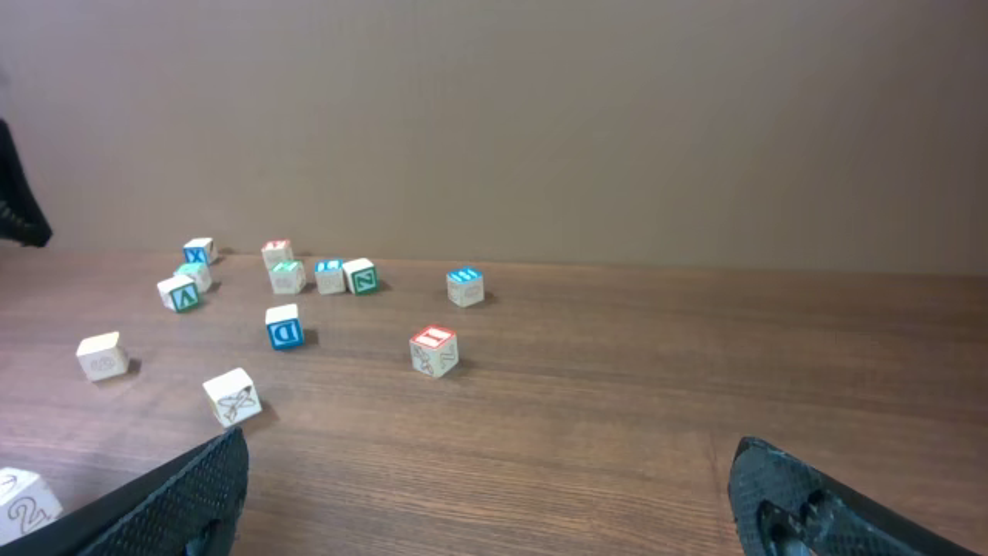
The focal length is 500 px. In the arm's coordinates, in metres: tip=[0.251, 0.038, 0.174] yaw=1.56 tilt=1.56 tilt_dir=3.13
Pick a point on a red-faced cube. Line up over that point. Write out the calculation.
Red-faced cube: pixel (434, 342)
Going straight down, the gripper lands: below the image
Error right in the image ≈ -0.055 m
Error up in the image ≈ 0.284 m
Image right, in the arm's axes = (cos(yaw), sin(yaw)) = (cos(1.56), sin(1.56)) = (0.011, 1.000)
Image up, in the arm's axes = (-sin(yaw), cos(yaw)) = (-1.000, 0.011)
Move = error right × image right + error up × image up = -0.055 × (0.011, 1.000) + 0.284 × (-1.000, 0.011) = (-0.285, -0.052) m
New position = tip + move = (0.251, 0.038) + (-0.285, -0.052) = (-0.034, -0.014) m
Length of the move = √((-0.285)² + (-0.052)²) = 0.290 m
Lined up already (within 0.02 m)? 0.290 ≥ 0.02, so no
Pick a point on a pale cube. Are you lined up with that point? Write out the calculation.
Pale cube: pixel (232, 391)
Going straight down, the gripper lands: below the image
Error right in the image ≈ -0.203 m
Error up in the image ≈ 0.230 m
Image right, in the arm's axes = (cos(yaw), sin(yaw)) = (cos(1.56), sin(1.56)) = (0.011, 1.000)
Image up, in the arm's axes = (-sin(yaw), cos(yaw)) = (-1.000, 0.011)
Move = error right × image right + error up × image up = -0.203 × (0.011, 1.000) + 0.230 × (-1.000, 0.011) = (-0.232, -0.200) m
New position = tip + move = (0.251, 0.038) + (-0.232, -0.200) = (0.019, -0.162) m
Length of the move = √((-0.232)² + (-0.200)²) = 0.306 m
Lined up (within 0.02 m)? 0.306 ≥ 0.02, so no
